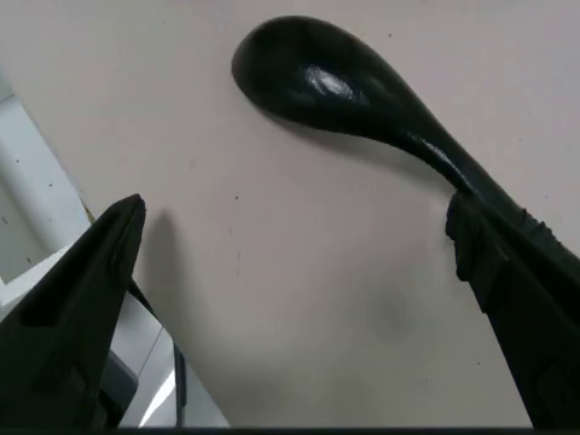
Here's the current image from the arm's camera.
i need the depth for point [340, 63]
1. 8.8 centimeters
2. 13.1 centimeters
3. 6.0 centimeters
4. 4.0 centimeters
2
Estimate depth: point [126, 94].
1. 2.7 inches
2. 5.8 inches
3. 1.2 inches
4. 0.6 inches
2
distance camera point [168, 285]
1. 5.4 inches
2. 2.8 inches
1
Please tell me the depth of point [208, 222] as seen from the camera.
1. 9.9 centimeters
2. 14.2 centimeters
2
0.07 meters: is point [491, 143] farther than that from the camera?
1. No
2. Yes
2
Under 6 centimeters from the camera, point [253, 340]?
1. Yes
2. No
2
